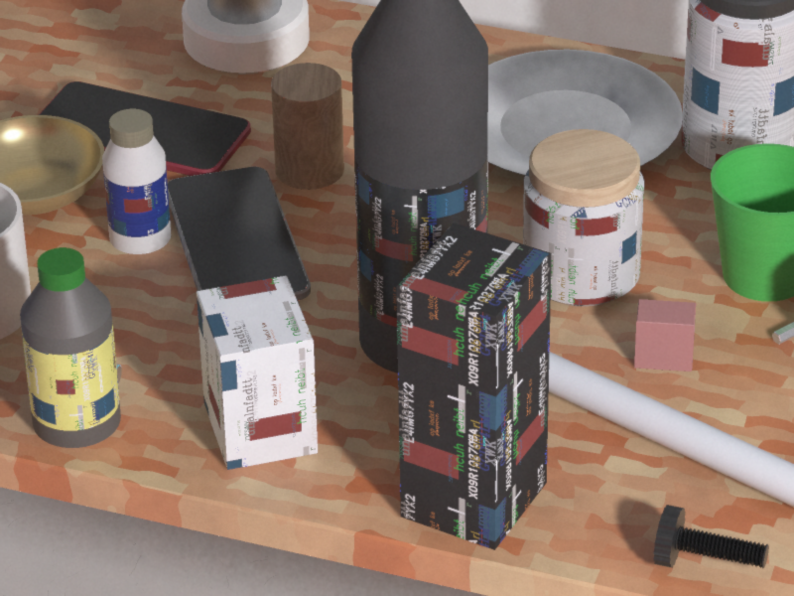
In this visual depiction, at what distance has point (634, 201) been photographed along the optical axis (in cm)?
205.2

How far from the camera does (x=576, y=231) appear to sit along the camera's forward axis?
2046mm

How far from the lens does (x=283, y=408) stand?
1.94 meters

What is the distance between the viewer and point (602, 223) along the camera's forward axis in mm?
2043

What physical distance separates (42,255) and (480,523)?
0.33 m

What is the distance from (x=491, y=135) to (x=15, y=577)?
0.80 meters

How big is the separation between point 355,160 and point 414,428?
0.660 feet

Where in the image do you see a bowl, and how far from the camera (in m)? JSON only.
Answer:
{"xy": [48, 161], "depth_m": 2.232}

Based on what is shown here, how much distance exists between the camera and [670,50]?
2.49 metres

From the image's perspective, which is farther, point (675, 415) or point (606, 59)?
point (606, 59)

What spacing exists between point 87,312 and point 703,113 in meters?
0.52

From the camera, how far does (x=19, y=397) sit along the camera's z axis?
2.02 meters

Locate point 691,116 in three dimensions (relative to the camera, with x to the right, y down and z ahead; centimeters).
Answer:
(21.6, -13.3, 220.4)

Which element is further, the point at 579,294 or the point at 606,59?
the point at 606,59

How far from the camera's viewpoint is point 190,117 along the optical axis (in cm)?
227.1

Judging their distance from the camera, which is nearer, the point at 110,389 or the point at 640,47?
the point at 110,389

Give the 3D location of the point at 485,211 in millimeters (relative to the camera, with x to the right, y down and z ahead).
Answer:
(59, -58, 1989)

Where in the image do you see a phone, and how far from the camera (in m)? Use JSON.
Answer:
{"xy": [234, 229], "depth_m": 2.156}

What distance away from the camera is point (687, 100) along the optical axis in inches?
86.81
